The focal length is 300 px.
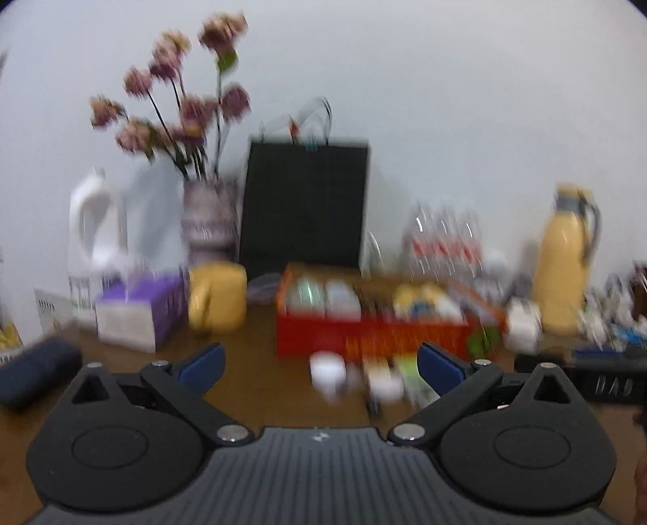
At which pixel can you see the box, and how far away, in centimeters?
(364,335), 36.8 centimeters

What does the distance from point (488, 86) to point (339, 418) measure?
32.17 inches

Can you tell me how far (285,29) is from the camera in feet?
1.937

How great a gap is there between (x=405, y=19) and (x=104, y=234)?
839 mm

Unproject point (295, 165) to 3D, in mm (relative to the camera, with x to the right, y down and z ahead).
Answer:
(-54, -211, 580)

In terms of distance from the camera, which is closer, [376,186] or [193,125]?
[193,125]

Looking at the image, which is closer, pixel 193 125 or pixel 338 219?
pixel 193 125

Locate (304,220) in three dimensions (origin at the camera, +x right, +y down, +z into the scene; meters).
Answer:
(-0.035, -0.100, 0.598)

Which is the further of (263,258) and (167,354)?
(263,258)

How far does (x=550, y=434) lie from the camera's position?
0.147 ft

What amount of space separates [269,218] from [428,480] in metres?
0.590

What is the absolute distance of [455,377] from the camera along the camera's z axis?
10.1 centimetres

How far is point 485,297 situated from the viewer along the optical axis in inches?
26.34

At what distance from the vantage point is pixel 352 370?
0.359 metres

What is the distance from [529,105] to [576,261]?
0.455 metres

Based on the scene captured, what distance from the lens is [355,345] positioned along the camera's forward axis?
372 millimetres

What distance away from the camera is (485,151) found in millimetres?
637

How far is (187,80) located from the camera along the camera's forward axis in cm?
63.3

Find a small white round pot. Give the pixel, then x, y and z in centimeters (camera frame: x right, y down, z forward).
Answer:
[328,370], at (0.7, 11.5, 33.6)
